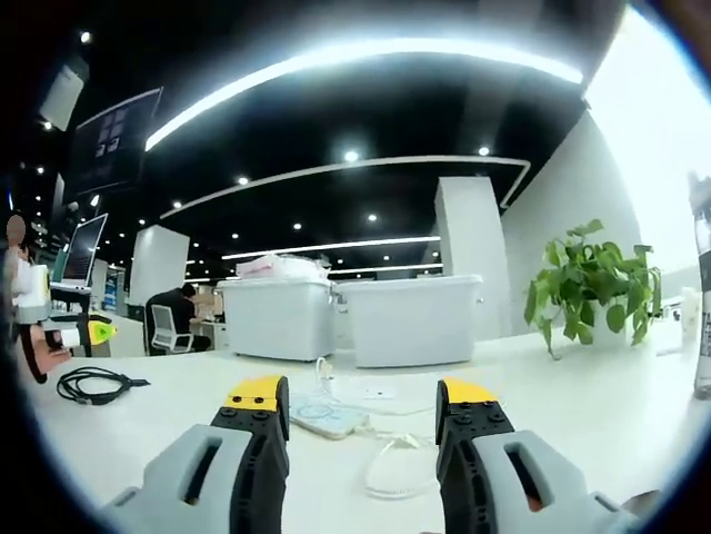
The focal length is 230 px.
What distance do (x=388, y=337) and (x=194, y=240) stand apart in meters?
6.269

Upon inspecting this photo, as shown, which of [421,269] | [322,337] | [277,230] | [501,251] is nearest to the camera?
[322,337]

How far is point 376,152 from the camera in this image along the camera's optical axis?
2.827 metres

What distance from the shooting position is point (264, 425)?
2.54 inches

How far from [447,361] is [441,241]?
282.5 cm

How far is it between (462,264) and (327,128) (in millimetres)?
2261

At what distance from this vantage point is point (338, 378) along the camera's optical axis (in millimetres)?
523

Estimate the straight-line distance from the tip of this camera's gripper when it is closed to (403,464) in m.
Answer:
0.149

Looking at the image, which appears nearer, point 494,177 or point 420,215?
point 494,177

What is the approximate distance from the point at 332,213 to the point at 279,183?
1300 mm

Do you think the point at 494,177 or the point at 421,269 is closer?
the point at 494,177

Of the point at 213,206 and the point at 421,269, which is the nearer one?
the point at 213,206

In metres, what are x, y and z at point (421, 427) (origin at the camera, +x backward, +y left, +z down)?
(-0.249, -0.070, 0.209)

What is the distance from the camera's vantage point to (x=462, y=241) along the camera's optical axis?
266.5 centimetres

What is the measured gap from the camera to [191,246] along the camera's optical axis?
4.860 metres

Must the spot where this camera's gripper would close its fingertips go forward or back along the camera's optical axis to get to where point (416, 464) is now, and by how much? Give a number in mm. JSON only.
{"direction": "forward", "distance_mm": 40}

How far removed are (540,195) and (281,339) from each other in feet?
11.708

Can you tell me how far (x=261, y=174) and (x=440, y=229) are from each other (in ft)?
9.157

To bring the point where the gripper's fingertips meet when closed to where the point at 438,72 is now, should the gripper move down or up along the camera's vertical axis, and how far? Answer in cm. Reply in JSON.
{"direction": "up", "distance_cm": 184.8}

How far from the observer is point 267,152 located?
2663 mm

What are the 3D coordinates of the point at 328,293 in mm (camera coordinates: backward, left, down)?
(-798, 137, 89)

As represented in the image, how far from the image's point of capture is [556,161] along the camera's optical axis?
2046 mm

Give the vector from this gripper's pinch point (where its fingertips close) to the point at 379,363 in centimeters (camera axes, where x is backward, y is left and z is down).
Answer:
(-49.5, -2.0, 21.5)

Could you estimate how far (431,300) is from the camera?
0.607 metres

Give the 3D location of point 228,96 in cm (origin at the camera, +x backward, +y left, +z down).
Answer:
(-133.2, 119.0, -145.4)

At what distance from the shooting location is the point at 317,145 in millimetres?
2646

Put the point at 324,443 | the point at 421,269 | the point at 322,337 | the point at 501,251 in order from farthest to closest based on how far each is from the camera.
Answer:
the point at 421,269
the point at 501,251
the point at 322,337
the point at 324,443
